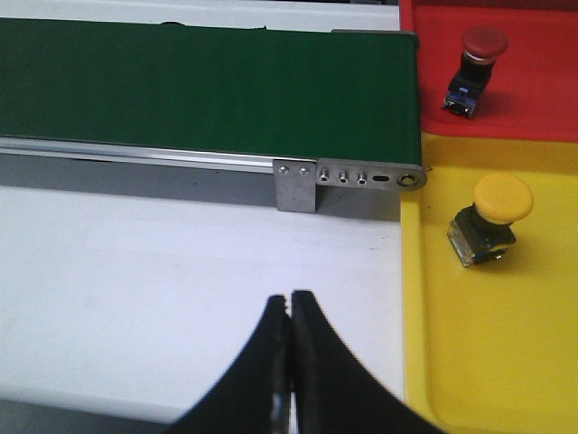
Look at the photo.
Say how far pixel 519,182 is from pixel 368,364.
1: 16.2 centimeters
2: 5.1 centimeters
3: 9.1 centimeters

1: 16.2 centimeters

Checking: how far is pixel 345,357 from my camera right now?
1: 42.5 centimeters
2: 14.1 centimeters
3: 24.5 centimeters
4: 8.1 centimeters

4: 8.1 centimeters

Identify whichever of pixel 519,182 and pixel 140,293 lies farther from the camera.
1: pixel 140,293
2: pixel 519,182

1: pixel 140,293

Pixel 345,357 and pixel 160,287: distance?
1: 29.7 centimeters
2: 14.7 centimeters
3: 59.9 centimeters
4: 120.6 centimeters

1: 29.7 centimeters

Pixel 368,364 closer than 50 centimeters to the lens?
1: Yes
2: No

1: Yes

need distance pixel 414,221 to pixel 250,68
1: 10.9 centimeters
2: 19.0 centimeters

2: 19.0 centimeters

